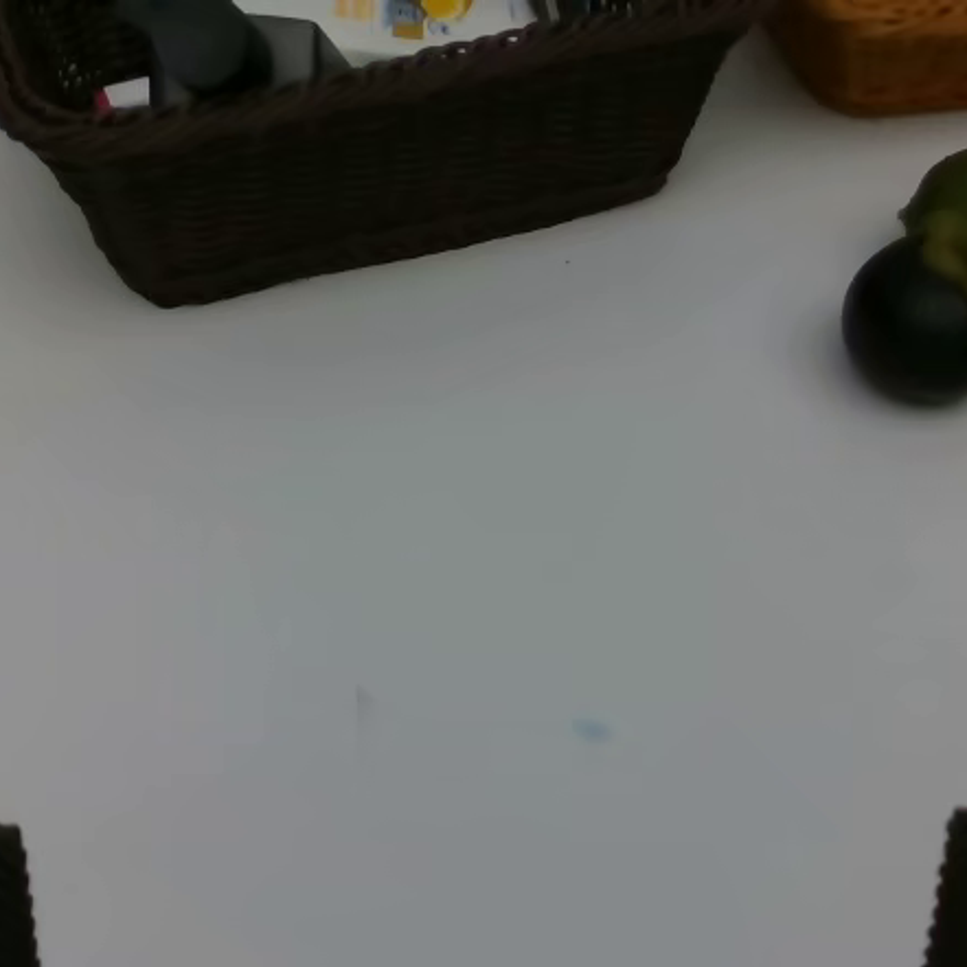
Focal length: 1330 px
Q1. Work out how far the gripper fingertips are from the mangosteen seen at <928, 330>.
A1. 0.394 m

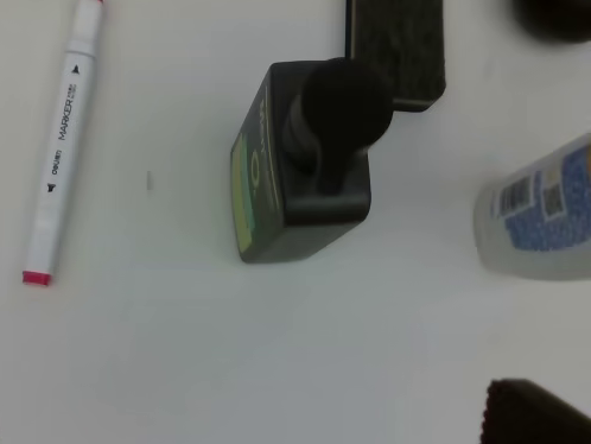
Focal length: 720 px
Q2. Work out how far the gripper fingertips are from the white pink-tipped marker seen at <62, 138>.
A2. 0.253 m

